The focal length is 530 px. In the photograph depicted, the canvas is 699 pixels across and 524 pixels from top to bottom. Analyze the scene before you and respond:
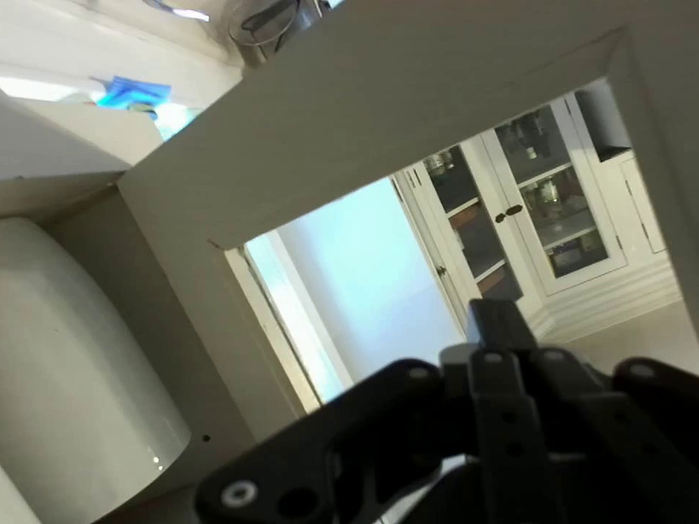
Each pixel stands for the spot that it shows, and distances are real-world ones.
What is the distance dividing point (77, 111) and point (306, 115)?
0.423 feet

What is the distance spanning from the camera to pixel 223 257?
286mm

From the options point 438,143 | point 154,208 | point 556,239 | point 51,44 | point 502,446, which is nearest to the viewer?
point 502,446

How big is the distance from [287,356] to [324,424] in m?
0.205

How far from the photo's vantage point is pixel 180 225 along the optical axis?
29.2 cm

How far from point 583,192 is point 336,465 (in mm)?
1946

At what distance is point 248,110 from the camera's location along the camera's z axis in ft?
0.807

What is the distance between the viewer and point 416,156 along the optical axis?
21.1 centimetres

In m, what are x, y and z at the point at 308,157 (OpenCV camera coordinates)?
(-0.018, -0.046, 0.238)

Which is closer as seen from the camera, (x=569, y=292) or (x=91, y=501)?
(x=91, y=501)

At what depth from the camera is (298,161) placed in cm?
24.2

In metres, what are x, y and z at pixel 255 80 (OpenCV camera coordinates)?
(-0.040, -0.079, 0.238)

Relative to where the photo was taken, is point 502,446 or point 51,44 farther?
point 51,44

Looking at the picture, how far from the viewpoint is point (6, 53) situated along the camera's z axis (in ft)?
2.300

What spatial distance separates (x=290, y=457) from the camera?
9.4cm

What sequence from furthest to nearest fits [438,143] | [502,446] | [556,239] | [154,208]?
1. [556,239]
2. [154,208]
3. [438,143]
4. [502,446]

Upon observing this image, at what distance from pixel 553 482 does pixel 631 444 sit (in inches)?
0.78

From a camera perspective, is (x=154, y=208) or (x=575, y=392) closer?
(x=575, y=392)

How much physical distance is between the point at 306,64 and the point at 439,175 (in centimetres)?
179.0

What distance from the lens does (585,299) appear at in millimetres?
1881

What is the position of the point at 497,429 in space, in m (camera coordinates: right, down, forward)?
(0.026, 0.029, 0.091)

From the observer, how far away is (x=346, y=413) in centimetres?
10.4

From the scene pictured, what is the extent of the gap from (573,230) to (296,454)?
195.3 centimetres
